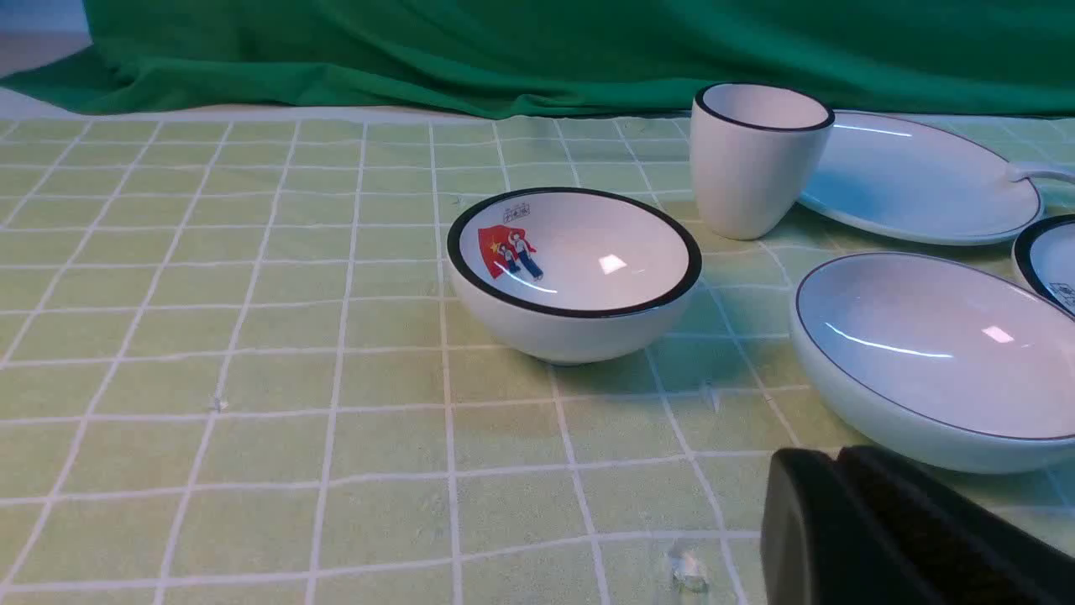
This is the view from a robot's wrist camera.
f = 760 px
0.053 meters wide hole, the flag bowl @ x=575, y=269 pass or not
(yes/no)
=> no
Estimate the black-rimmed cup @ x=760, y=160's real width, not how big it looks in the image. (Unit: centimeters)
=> Somewhere near 6.7 centimeters.
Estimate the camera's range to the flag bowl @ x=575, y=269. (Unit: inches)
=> I'd say 14.9 inches.
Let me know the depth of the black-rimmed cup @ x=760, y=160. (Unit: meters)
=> The black-rimmed cup @ x=760, y=160 sits about 0.404 meters away.
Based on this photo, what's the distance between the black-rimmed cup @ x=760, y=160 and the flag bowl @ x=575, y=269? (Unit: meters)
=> I get 0.118 meters.
